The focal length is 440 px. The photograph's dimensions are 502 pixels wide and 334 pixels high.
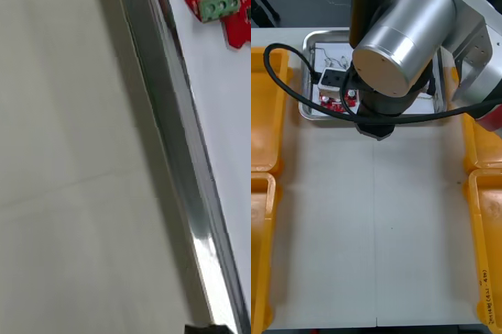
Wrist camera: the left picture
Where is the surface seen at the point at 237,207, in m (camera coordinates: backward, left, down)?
(-0.229, -0.056, 0.020)

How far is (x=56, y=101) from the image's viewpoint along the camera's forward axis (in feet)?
0.673

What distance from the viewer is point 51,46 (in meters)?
0.198

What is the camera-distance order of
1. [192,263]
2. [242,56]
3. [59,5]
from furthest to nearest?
[192,263] > [242,56] > [59,5]

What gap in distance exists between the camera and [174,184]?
201mm

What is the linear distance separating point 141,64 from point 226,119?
0.058 metres

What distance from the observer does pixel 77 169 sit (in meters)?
0.216

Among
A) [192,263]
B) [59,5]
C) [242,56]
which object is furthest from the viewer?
[192,263]

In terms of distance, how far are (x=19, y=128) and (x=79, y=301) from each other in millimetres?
98

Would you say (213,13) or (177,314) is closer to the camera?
(213,13)

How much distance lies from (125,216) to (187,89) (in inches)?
2.83

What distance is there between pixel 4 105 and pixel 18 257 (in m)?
0.079

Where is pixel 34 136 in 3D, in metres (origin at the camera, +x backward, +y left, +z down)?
(-0.208, 0.044, -0.015)

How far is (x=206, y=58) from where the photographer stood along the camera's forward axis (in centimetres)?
21.1

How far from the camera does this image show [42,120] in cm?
20.6

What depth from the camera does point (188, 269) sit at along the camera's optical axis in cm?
24.0

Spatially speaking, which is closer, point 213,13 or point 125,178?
point 213,13

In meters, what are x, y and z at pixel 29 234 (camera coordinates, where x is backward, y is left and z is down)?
(-0.221, 0.049, 0.034)

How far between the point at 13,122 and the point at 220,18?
110mm

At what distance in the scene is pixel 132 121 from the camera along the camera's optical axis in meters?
0.215

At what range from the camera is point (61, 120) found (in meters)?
0.208

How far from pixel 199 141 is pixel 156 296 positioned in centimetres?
8.7

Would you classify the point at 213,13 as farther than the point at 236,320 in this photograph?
No
